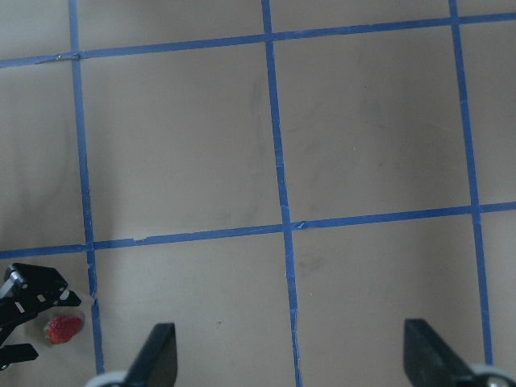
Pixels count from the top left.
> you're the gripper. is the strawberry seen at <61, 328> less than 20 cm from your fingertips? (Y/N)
N
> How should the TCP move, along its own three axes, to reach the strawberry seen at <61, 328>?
left 24.4 cm; down 12.5 cm; forward 25.8 cm
